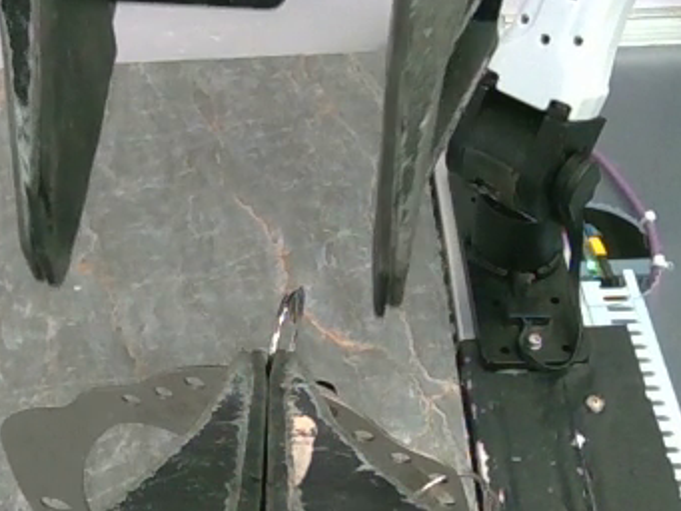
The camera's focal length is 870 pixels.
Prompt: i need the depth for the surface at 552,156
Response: Approximately 50.8 centimetres.

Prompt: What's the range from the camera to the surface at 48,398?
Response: 55.3 centimetres from the camera.

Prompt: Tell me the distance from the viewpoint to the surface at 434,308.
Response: 60.6 centimetres from the camera.

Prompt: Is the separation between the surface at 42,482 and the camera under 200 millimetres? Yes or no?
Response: No.

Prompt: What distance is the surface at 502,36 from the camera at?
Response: 51.4 centimetres or so.

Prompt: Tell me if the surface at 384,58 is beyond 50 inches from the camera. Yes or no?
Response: No.

